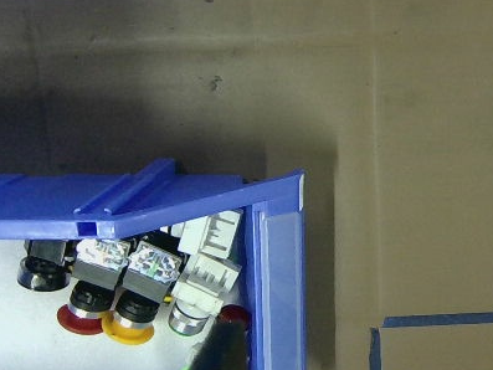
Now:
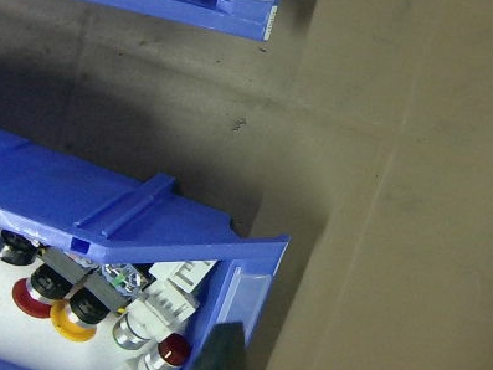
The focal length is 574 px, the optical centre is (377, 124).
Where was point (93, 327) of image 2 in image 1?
[149, 325]
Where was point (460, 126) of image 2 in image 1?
[429, 2]
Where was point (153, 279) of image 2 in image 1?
[186, 257]
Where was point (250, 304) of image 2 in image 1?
[288, 249]
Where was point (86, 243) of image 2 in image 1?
[92, 224]
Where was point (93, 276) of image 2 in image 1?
[128, 274]
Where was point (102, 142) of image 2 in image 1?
[92, 150]
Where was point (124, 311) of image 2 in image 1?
[171, 298]
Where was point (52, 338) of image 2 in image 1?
[116, 352]
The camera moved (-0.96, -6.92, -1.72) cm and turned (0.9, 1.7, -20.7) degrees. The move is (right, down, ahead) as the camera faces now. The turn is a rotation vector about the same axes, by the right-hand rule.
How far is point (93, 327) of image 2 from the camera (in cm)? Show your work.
In image 1: (149, 325)
Lens distortion: small
Without the rotation = (149, 325) rotated by (-0.9, -1.7, 20.7) degrees = (69, 239)
Parallax in y = 239 − 327 = -88 px
Pixels from centre = 239 − 124 = 115 px
Depth = (focal length × move down − pixels from centre × move ahead) / parallax = (574 × (-6.92) − 115 × (-1.72)) / (-88) = (-3972.08 − (-197.8)) / (-88) = -3774.28 / (-88) = 42.9 cm
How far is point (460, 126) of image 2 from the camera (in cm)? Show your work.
In image 1: (429, 2)
Lens distortion: small
Without the rotation = (429, 2) rotated by (-0.9, -1.7, 20.7) degrees = (450, 35)
Parallax in y = 35 − 126 = -91 px
Pixels from centre = 35 − 124 = -89 px
Depth = (focal length × move down − pixels from centre × move ahead) / parallax = (574 × (-6.92) − (-89) × (-1.72)) / (-91) = (-3972.08 − 153.08) / (-91) = -4125.16 / (-91) = 45.3 cm
